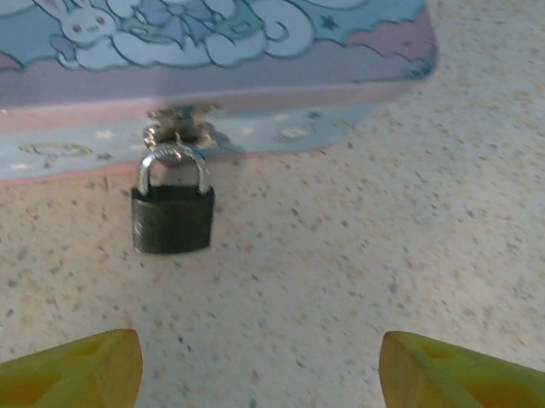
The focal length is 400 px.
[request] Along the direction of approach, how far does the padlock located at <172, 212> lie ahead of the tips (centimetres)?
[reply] Roughly 6.6 cm
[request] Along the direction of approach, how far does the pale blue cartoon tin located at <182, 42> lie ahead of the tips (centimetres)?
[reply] Roughly 5.4 cm
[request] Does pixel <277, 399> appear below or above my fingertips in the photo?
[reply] Below
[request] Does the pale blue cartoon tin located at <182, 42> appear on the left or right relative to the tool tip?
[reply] Left
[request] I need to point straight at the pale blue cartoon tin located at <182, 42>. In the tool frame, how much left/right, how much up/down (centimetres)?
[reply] Left 2.3 cm and up 6.3 cm
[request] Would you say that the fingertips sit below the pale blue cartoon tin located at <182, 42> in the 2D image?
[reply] Yes
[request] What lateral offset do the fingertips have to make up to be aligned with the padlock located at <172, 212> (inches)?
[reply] Left 1.3 in
